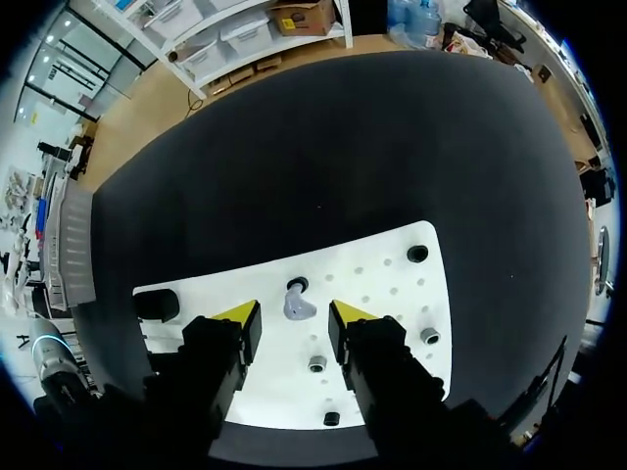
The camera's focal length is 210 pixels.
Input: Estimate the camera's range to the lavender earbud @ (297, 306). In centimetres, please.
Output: 10.2
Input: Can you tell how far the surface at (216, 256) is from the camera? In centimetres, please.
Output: 16.1
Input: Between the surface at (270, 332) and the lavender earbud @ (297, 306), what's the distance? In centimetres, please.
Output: 5.2
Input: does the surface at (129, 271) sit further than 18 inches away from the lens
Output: no
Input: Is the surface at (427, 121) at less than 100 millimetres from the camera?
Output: no
